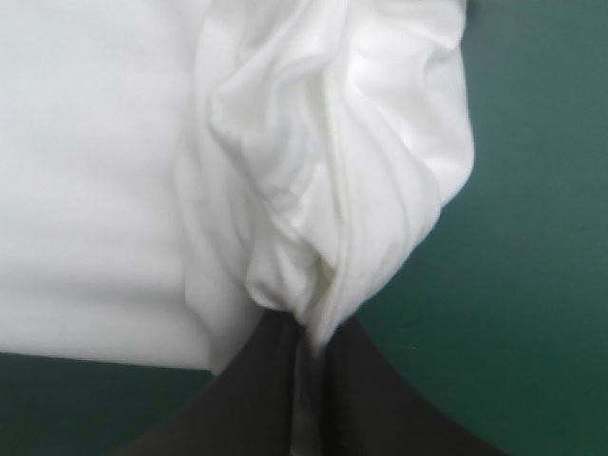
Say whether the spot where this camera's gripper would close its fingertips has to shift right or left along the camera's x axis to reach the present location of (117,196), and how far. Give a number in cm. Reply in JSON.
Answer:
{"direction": "left", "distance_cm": 6.0}

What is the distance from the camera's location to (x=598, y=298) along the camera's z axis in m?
0.17

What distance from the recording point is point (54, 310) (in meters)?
0.16

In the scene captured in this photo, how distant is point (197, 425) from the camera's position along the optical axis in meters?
0.07

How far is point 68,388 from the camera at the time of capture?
7.17 inches

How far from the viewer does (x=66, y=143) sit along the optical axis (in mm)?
149

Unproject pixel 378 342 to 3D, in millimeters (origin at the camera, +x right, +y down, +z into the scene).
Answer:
(29, 52, 180)

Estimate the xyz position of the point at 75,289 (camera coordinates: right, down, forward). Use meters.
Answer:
(-0.075, 0.027, 0.156)

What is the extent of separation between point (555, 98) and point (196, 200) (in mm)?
119

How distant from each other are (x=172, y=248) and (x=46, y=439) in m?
0.12

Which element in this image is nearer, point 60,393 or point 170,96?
point 170,96

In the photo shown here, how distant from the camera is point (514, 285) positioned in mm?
171

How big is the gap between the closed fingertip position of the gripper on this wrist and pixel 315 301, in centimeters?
1.9

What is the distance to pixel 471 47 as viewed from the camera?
0.495ft

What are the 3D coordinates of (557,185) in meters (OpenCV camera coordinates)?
(0.086, -0.007, 0.161)

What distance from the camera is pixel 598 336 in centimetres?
17.4

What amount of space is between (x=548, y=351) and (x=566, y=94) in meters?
0.09

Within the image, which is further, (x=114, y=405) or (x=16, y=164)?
(x=114, y=405)

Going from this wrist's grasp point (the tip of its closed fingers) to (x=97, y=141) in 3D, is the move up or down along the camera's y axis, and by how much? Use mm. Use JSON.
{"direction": "up", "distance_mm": 52}

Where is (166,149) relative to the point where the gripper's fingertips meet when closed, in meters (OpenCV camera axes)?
(-0.043, -0.050, 0.023)

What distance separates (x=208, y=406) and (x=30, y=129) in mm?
120

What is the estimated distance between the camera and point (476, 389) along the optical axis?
0.597 ft

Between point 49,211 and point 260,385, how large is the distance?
109 millimetres

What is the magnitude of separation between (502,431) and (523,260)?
0.07 meters

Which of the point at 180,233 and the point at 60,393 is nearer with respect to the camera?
the point at 180,233
